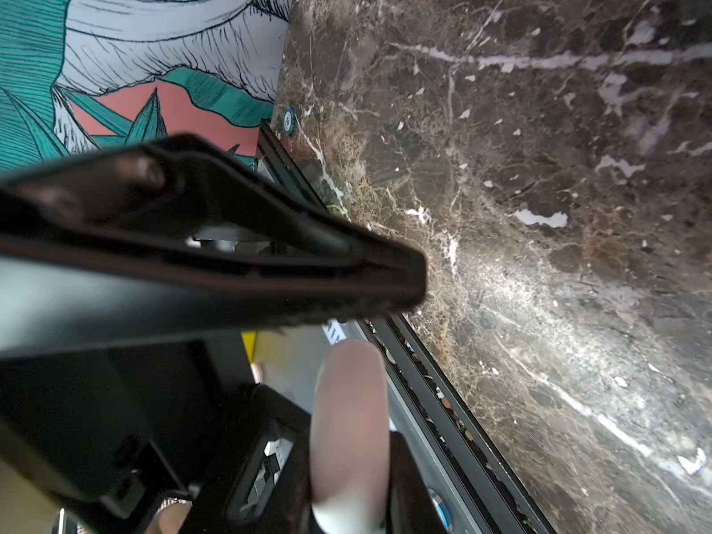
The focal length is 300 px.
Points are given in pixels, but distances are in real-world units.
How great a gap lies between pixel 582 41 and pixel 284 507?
24.4cm

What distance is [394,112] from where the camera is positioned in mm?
293

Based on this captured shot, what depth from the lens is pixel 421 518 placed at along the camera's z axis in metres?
0.061

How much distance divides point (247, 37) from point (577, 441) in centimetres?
62.2

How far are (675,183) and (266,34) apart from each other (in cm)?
56.0

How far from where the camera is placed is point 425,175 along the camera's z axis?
0.877 feet

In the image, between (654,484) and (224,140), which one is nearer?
(654,484)

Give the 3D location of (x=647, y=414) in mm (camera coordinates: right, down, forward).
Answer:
(151, 72, 159)

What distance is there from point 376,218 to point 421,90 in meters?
0.117

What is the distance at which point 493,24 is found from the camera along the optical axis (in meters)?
0.213

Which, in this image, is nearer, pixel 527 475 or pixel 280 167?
pixel 527 475

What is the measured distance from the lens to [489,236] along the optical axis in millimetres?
223

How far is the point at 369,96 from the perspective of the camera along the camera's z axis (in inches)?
12.59

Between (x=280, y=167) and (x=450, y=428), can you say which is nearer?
(x=450, y=428)

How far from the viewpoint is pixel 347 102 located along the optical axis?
13.88 inches

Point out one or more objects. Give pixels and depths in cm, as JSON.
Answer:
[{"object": "white round charging case", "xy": [348, 416], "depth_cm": 7.2}]

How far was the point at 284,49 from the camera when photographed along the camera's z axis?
18.61 inches

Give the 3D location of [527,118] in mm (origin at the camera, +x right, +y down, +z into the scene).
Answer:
(110, -89, 198)
